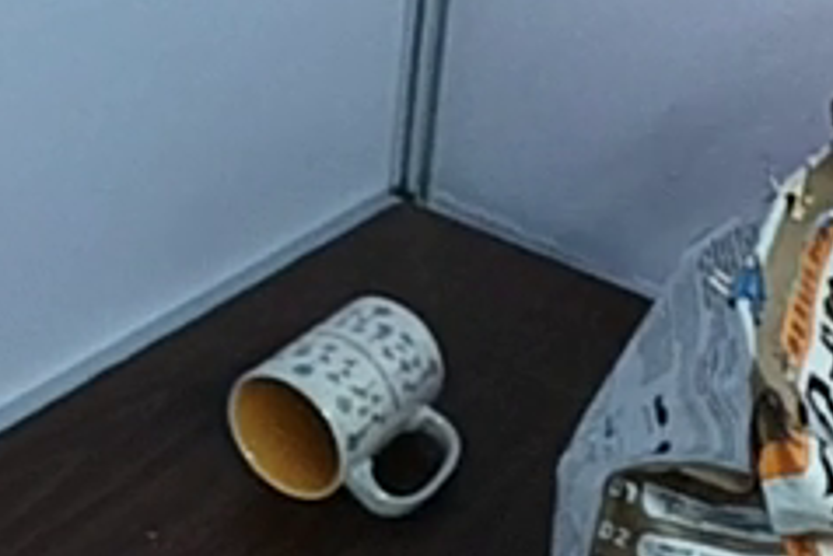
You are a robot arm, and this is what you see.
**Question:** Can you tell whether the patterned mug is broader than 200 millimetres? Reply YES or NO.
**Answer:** NO

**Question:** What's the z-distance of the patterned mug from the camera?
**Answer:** 677 millimetres or so.

